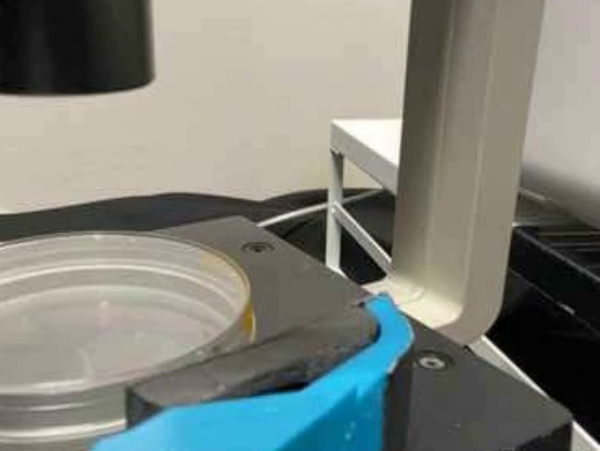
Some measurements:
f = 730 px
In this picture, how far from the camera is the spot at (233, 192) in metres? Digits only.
0.911
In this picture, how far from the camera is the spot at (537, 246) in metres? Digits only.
0.373
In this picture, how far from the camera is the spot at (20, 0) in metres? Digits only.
0.141
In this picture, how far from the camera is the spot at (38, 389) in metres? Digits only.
0.150
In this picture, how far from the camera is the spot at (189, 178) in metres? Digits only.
0.890
